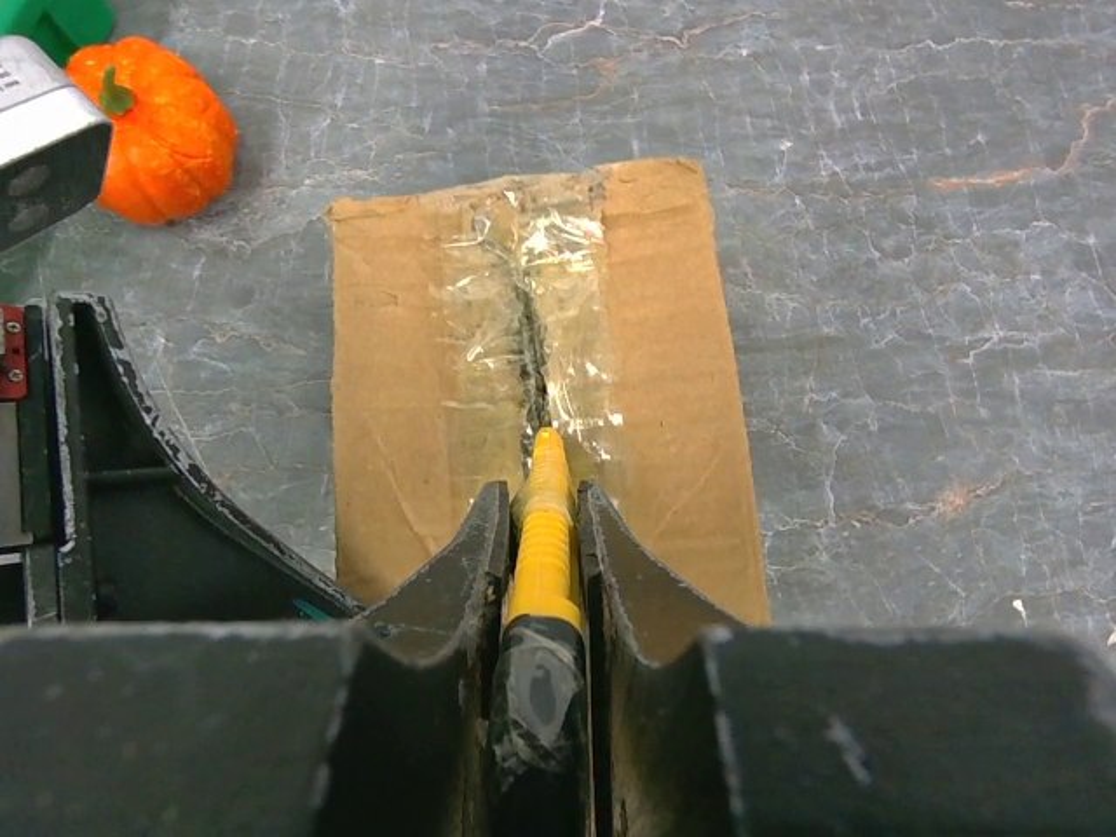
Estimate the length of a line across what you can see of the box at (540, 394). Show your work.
True size ≈ 11.2 cm
Opposite edges: (333, 400), (739, 390)
Size in pixels = √((739 - 333)² + (400 - 390)²) = 406 px
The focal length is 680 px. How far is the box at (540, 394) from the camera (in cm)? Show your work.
Distance from the camera = focal length · true size / size in pixels = 680 · 11.2 / 406 = 18.8 cm
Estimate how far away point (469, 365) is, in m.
0.19
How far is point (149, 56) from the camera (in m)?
0.30
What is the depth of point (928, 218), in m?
0.36
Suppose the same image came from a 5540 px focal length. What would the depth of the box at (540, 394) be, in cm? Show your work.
Distance from the camera = focal length · true size / size in pixels = 5540 · 11.2 / 406 = 152.8 cm
